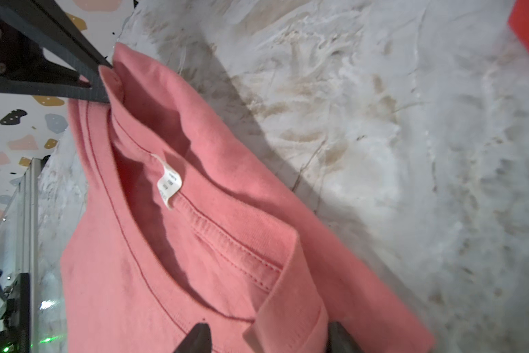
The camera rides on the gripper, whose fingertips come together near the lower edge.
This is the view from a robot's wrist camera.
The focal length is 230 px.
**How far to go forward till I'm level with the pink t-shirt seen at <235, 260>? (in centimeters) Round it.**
roughly 4 centimetres

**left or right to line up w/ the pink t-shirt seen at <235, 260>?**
left

